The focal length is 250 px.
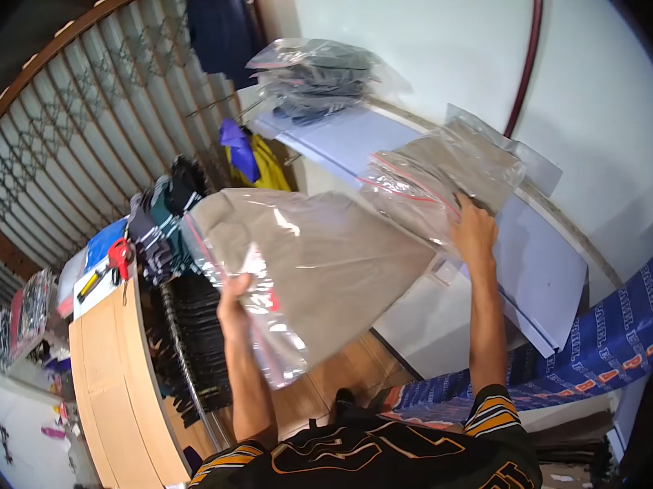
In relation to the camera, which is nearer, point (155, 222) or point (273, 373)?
point (273, 373)

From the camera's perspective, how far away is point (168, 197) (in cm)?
95.4

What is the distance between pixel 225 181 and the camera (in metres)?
2.154

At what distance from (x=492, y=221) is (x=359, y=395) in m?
1.336

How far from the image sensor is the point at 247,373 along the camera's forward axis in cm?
31.8

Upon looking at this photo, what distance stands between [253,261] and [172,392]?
103.8cm

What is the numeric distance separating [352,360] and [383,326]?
305 millimetres

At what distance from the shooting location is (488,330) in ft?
1.151

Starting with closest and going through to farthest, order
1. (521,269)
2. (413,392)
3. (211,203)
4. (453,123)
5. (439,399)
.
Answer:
(211,203)
(521,269)
(453,123)
(439,399)
(413,392)

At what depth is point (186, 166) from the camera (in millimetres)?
991

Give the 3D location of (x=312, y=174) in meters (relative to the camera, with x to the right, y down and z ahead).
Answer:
(-0.073, -0.377, 1.323)

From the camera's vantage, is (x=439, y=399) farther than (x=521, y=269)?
Yes

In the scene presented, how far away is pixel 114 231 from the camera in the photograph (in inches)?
36.78

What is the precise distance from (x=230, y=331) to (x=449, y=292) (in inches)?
35.71

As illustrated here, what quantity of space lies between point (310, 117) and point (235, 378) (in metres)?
0.726

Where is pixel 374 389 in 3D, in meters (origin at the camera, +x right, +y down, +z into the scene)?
(0.303, 0.882, 1.327)

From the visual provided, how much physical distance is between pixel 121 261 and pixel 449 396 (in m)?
1.306

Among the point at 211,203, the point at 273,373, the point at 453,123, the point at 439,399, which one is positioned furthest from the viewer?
the point at 439,399

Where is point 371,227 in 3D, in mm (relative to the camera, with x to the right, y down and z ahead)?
(79, -30, 435)

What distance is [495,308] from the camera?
353 mm

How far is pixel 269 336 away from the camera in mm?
267

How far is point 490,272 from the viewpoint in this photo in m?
0.365

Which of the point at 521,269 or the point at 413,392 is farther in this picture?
the point at 413,392
